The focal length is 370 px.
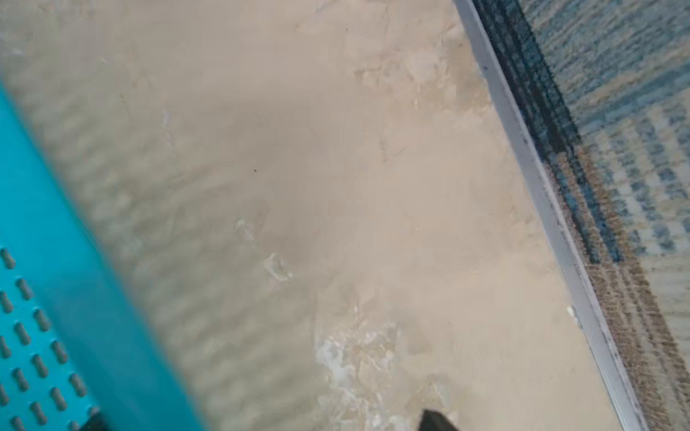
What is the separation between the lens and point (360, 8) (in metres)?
0.212

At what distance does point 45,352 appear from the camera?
12.6cm

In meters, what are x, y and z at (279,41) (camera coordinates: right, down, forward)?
(-0.035, -0.084, 0.194)

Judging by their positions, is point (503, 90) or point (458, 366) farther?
point (503, 90)

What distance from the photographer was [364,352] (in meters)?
0.172

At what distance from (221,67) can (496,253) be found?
161 mm

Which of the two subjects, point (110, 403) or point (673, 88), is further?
point (673, 88)

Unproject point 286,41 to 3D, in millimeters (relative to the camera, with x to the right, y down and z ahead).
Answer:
(-32, -84, 195)

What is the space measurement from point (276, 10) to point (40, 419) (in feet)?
0.678

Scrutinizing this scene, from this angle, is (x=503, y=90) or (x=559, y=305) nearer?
(x=559, y=305)

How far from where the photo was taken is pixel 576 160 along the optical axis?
254 mm

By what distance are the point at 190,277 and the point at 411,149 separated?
12.4cm

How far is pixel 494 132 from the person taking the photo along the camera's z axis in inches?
8.49

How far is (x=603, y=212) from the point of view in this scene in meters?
0.247

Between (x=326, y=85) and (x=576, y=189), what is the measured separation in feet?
0.541

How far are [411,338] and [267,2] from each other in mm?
174

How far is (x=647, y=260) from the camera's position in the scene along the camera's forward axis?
233 millimetres

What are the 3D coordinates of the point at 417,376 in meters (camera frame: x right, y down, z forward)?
(0.030, 0.068, 0.177)

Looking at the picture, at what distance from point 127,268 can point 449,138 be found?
0.168 metres

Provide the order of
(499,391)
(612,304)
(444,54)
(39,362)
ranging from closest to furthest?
(39,362) < (499,391) < (444,54) < (612,304)

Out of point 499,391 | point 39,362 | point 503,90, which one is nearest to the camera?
point 39,362

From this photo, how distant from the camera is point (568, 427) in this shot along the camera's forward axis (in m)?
0.194

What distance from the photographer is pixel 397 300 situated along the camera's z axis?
0.182m
